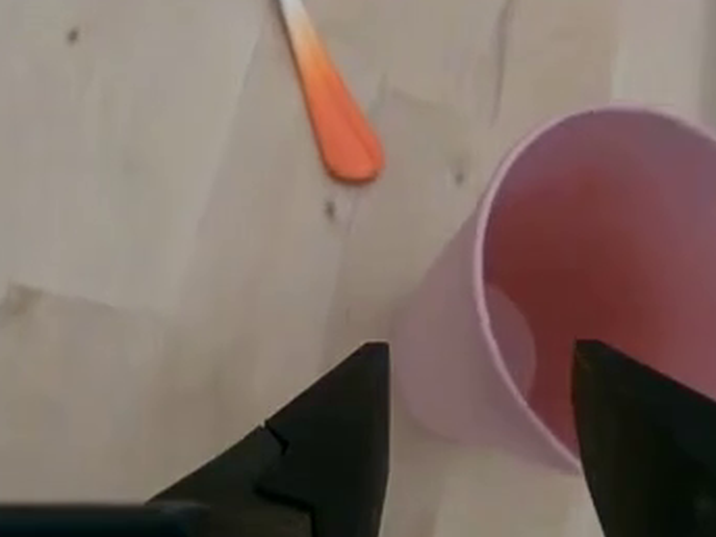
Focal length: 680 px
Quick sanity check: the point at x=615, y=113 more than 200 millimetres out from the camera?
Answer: No
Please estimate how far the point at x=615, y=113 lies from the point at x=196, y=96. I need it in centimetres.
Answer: About 14.3 centimetres.
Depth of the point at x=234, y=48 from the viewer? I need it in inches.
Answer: The depth is 9.3 inches.
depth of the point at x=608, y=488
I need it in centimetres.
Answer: It's 8.7 centimetres away.
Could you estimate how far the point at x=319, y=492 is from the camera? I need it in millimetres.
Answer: Depth: 61 millimetres.
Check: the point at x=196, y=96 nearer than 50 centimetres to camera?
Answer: Yes
